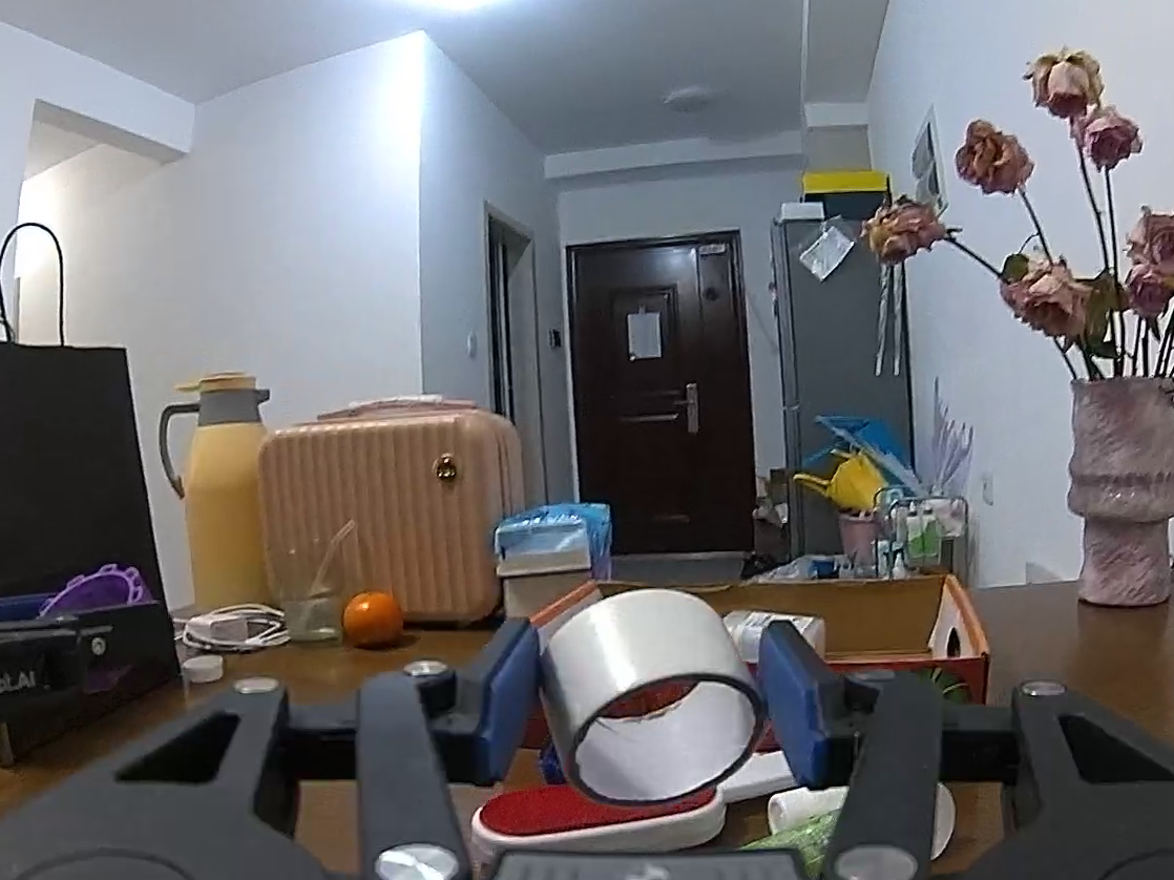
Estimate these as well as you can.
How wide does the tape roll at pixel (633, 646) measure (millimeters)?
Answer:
35 mm or so.
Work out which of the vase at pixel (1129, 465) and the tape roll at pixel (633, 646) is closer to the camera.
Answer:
I'd say the tape roll.
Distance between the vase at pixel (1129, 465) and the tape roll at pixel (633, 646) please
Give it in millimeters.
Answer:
Somewhere around 729 mm.
